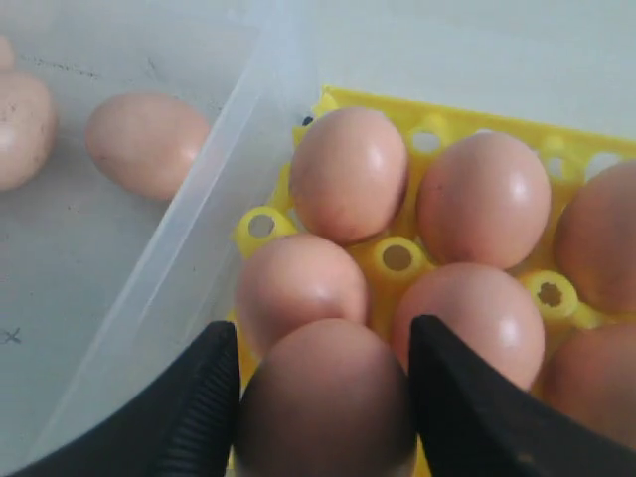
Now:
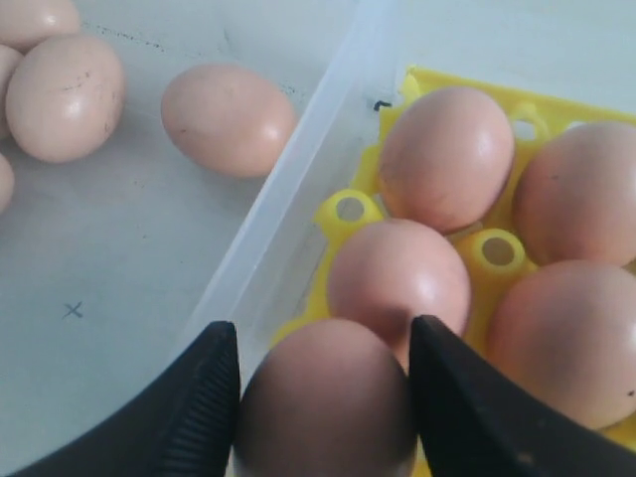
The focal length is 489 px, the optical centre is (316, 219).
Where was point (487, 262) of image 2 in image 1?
[386, 268]
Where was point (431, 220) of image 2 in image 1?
[334, 232]
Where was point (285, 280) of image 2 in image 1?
[217, 296]
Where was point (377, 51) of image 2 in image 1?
[302, 69]
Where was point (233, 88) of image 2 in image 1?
[151, 116]
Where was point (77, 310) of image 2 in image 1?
[15, 336]
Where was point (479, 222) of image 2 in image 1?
[386, 229]
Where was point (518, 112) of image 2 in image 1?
[424, 124]
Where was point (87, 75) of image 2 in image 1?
[12, 108]
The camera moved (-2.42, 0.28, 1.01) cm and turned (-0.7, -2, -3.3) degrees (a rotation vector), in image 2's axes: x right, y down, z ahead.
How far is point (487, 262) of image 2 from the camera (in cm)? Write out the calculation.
Match in image 1: (386, 268)
Lens distortion: small
With the camera's turn undone = (386, 268) rotated by (0.7, 2, 3.3) degrees = (401, 267)
Disparity in x = 401 − 487 = -86 px
Pixels from centre = 401 − 316 = 85 px
Depth = (focal length × move right − pixels from centre × move ahead) / disparity = (489 × (-2.42) − 85 × 1.01) / (-86) = (-1183.38 − 85.85) / (-86) = -1269.23 / (-86) = 14.8 cm
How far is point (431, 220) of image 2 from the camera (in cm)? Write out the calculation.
Match in image 1: (334, 232)
Lens distortion: small
With the camera's turn undone = (334, 232) rotated by (0.7, 2, 3.3) degrees = (350, 228)
Disparity in x = 350 − 431 = -81 px
Pixels from centre = 350 − 316 = 34 px
Depth = (focal length × move right − pixels from centre × move ahead) / disparity = (489 × (-2.42) − 34 × 1.01) / (-81) = (-1183.38 − 34.34) / (-81) = -1217.72 / (-81) = 15.0 cm
